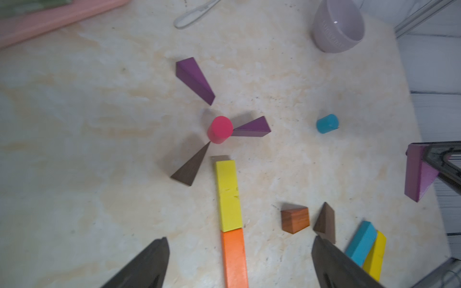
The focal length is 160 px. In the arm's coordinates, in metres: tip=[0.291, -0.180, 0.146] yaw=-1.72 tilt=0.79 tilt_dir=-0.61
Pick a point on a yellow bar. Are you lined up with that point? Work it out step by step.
Yellow bar: at (226, 170)
Spot straight below the gripper: (195, 215)
Offset right in the picture ≈ 0.037 m
Offset up in the picture ≈ 0.055 m
Picture right, in the arm's axes = (cos(yaw), sin(yaw)) = (cos(-1.72), sin(-1.72)) = (-0.149, -0.989)
Picture up, in the arm's axes = (-sin(yaw), cos(yaw)) = (0.989, -0.149)
Move = offset right · picture right + offset up · picture up = 0.037 · (-0.149, -0.989) + 0.055 · (0.989, -0.149) = (0.049, -0.045) m
Goal = tip + move = (0.291, -0.180) + (0.049, -0.045) = (0.340, -0.225) m
Length of the move = √(0.049² + (-0.045)²) = 0.067 m
Lined up (within 0.02 m)? 0.067 ≥ 0.02, so no
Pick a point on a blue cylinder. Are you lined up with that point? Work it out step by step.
Blue cylinder: at (329, 123)
Spot straight below the gripper: (195, 215)
Offset right in the picture ≈ 0.231 m
Offset up in the picture ≈ 0.144 m
Picture right, in the arm's axes = (cos(yaw), sin(yaw)) = (cos(-1.72), sin(-1.72)) = (-0.149, -0.989)
Picture up, in the arm's axes = (-sin(yaw), cos(yaw)) = (0.989, -0.149)
Move = offset right · picture right + offset up · picture up = 0.231 · (-0.149, -0.989) + 0.144 · (0.989, -0.149) = (0.108, -0.250) m
Goal = tip + move = (0.291, -0.180) + (0.108, -0.250) = (0.399, -0.430) m
Length of the move = √(0.108² + (-0.250)²) = 0.272 m
Lined up (within 0.02 m)? 0.272 ≥ 0.02, so no
